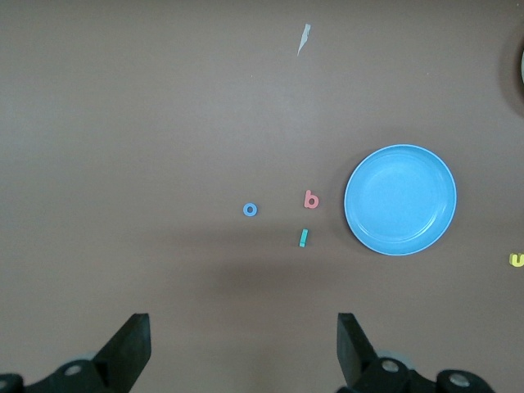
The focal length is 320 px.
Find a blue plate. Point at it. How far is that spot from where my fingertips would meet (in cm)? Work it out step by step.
Where the fingertips would meet: at (244, 320), depth ≈ 16.4 cm
Blue plate: at (401, 190), depth ≈ 57.2 cm
Forward = object depth - fingertip depth = 57.2 - 16.4 = 40.8 cm
Right of the fingertips ≈ 25.8 cm
Down from the fingertips ≈ -8.0 cm
Total distance = √(forward² + right² + down²) = √(40.8² + 25.8² + (-8.0)²) = 48.9 cm
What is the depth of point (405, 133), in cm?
56.4
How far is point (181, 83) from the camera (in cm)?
56.1
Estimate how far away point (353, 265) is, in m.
0.596
